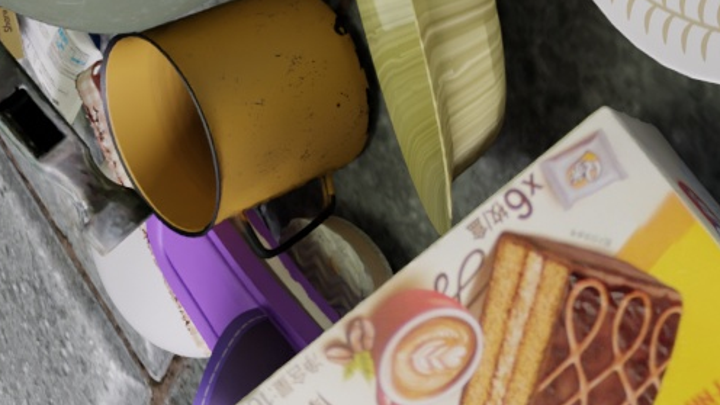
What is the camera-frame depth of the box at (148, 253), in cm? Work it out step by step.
Edges: (79, 74), (238, 316)
Real size across the view ≈ 16.4 cm
Apparent size = √((238 - 79)² + (316 - 74)²) = 290 px
Focal length ≈ 1330 px
Depth = focal length × real size / apparent size = 1330 × 16.4 / 290 = 75.2 cm
